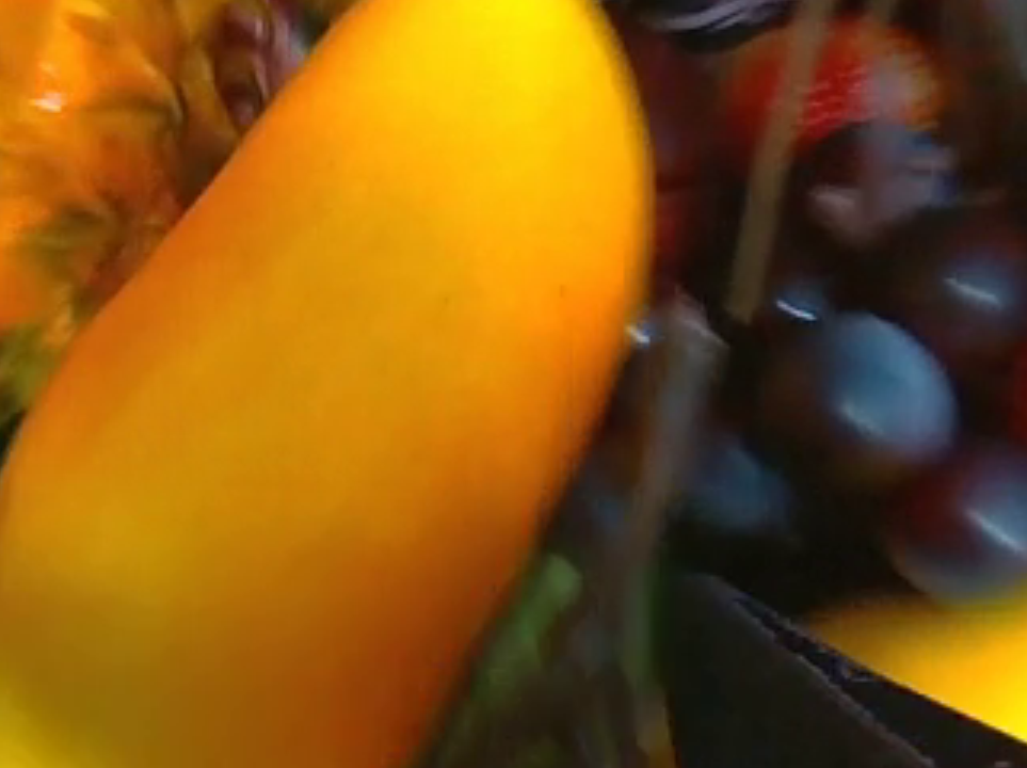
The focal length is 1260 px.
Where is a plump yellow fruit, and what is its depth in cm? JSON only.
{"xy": [286, 478], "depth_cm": 11.7}
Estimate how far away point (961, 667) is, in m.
0.142
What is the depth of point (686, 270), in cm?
17.1
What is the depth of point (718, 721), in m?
0.125
